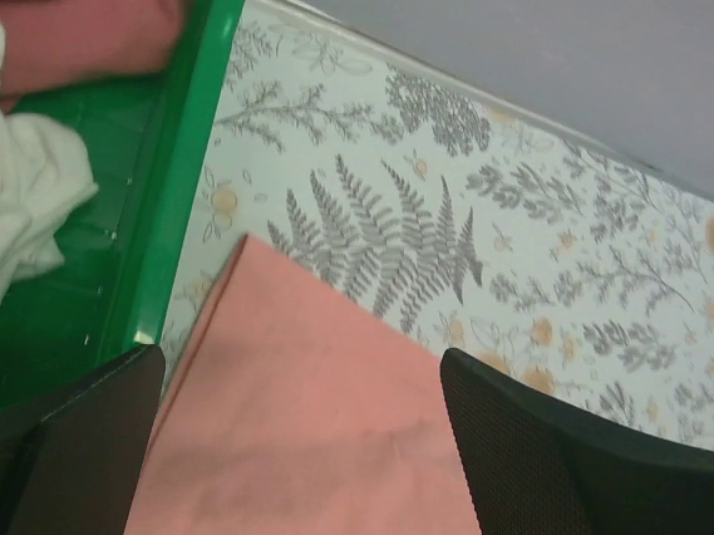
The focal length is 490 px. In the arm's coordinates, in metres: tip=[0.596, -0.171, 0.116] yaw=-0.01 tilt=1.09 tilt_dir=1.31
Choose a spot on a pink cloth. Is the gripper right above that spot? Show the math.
Pink cloth: pixel (65, 37)
Spot straight below the gripper: (214, 363)
Offset right in the picture ~ -0.073 m
Offset up in the picture ~ 0.122 m
Picture right, in the arm's axes = (cos(yaw), sin(yaw)) = (cos(-0.01), sin(-0.01)) = (1.000, -0.010)
Picture up, in the arm's axes = (-sin(yaw), cos(yaw)) = (0.010, 1.000)
Move = offset right * picture right + offset up * picture up = -0.073 * (1.000, -0.010) + 0.122 * (0.010, 1.000) = (-0.072, 0.123) m
Target = tip + move = (0.596, -0.171) + (-0.072, 0.123) = (0.524, -0.048) m
Distance to move = sqrt((-0.072)**2 + 0.123**2) = 0.143 m
Lined up (within 0.02 m)? 0.143 >= 0.02, so no
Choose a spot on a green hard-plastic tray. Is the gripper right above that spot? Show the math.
Green hard-plastic tray: pixel (63, 322)
Spot straight below the gripper: (214, 363)
Offset right in the picture ~ -0.066 m
Offset up in the picture ~ 0.016 m
Picture right, in the arm's axes = (cos(yaw), sin(yaw)) = (cos(-0.01), sin(-0.01)) = (1.000, -0.010)
Picture up, in the arm's axes = (-sin(yaw), cos(yaw)) = (0.010, 1.000)
Move = offset right * picture right + offset up * picture up = -0.066 * (1.000, -0.010) + 0.016 * (0.010, 1.000) = (-0.066, 0.017) m
Target = tip + move = (0.596, -0.171) + (-0.066, 0.017) = (0.530, -0.154) m
Distance to move = sqrt((-0.066)**2 + 0.017**2) = 0.068 m
Lined up (within 0.02 m)? 0.068 >= 0.02, so no
